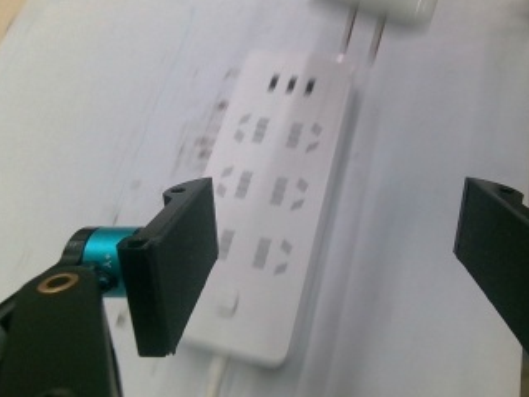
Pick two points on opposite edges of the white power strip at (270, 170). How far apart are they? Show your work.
Real size ≈ 20.9 cm
Edges: (228, 353), (297, 57)
Size in pixels = √((297 - 228)² + (353 - 57)²) = 304 px
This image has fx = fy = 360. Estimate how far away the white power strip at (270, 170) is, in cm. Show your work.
Distance = focal length · real size / size in pixels = 360 · 20.9 / 304 = 24.7 cm
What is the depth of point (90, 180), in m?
0.295
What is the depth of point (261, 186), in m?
0.240
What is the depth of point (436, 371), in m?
0.213
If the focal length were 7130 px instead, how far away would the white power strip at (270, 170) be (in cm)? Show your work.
Distance = focal length · real size / size in pixels = 7130 · 20.9 / 304 = 490.2 cm
